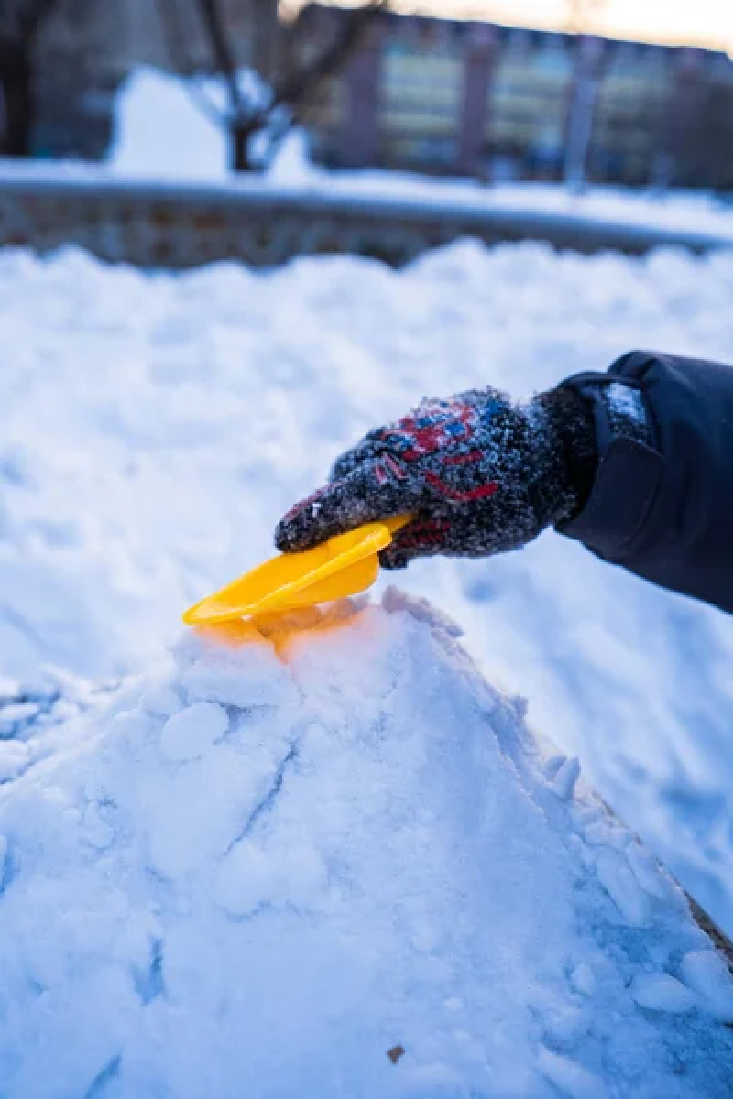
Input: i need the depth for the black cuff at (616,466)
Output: 66.4 centimeters
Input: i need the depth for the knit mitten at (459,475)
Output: 64.8 centimeters
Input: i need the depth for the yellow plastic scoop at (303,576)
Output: 61.1 centimeters
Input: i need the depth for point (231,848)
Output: 54.8 centimeters
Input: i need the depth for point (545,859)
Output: 58.0 centimeters
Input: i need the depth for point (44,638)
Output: 86.9 centimeters
